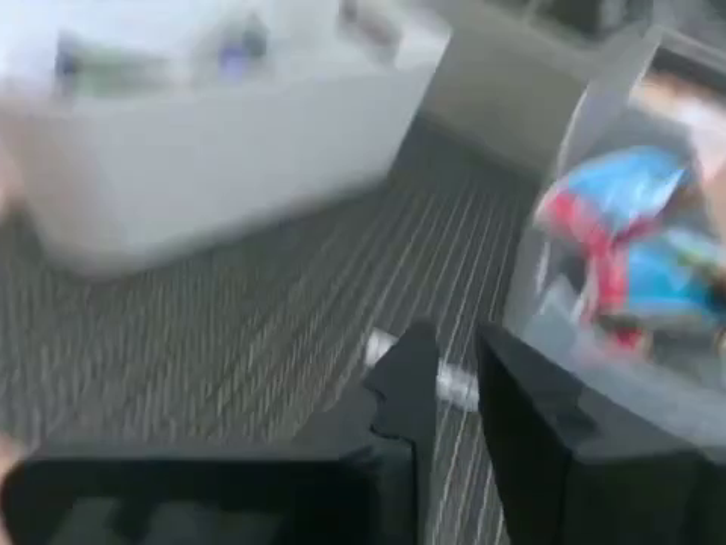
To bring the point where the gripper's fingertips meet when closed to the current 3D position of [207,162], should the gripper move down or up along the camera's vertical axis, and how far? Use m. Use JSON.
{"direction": "up", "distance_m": 0.061}

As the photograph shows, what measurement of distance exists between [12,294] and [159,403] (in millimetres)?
75

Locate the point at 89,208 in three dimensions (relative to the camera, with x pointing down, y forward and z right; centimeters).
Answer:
(-2.3, 18.6, -9.8)

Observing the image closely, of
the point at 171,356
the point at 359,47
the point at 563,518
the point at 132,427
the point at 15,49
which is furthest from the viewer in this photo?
the point at 359,47

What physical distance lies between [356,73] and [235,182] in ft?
0.226

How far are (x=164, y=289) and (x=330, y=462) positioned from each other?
0.665 ft

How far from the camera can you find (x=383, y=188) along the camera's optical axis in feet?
1.004

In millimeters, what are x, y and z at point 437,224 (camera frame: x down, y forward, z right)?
(-29, 291, 45)

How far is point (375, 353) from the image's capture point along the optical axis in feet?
0.707

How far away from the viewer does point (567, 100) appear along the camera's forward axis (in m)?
0.284

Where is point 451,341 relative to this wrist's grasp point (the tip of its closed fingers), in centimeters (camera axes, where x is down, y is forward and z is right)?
(1.4, 12.0, 2.1)

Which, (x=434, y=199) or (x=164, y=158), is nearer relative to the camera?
(x=164, y=158)

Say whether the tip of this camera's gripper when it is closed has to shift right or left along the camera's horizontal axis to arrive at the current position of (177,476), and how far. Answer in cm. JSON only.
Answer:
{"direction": "left", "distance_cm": 3.4}

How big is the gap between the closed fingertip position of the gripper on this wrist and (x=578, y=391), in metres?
0.040

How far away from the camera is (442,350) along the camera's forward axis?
0.223 meters

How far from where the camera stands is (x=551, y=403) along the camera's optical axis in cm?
6.6

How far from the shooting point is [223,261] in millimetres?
234

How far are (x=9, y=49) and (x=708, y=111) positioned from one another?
0.694 m

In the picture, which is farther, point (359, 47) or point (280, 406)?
point (359, 47)

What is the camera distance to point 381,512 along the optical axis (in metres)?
0.037

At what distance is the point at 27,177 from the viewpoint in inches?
7.08

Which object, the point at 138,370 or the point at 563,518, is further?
the point at 138,370

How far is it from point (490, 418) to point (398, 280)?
0.532 ft

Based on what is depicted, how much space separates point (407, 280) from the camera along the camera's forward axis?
25.2 cm

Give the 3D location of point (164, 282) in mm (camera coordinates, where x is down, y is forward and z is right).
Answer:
(4, 221, -85)

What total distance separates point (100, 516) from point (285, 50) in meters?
0.333

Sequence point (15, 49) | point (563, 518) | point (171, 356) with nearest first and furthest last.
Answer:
point (563, 518) < point (171, 356) < point (15, 49)
